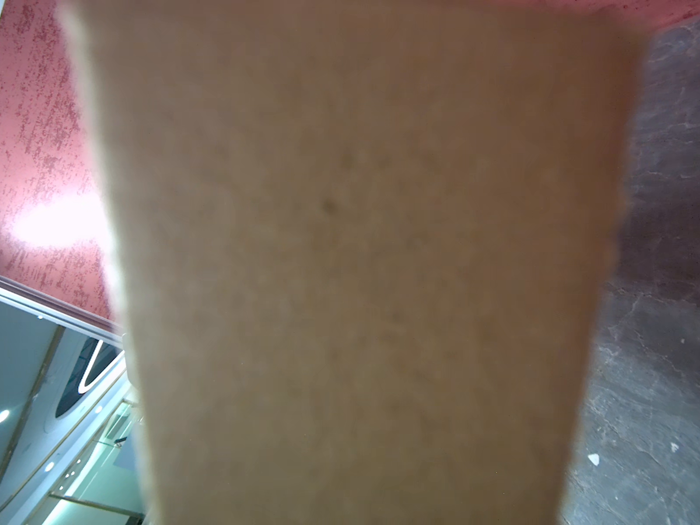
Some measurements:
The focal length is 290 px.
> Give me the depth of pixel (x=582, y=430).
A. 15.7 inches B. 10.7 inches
B
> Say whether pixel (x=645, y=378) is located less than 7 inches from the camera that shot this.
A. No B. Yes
A
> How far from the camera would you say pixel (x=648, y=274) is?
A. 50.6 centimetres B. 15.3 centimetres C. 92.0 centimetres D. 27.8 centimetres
D
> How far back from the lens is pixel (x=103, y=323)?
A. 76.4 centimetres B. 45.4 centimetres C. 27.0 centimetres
A
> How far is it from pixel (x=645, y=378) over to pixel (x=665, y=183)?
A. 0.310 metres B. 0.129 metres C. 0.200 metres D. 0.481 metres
C
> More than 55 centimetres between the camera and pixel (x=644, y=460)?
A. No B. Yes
A
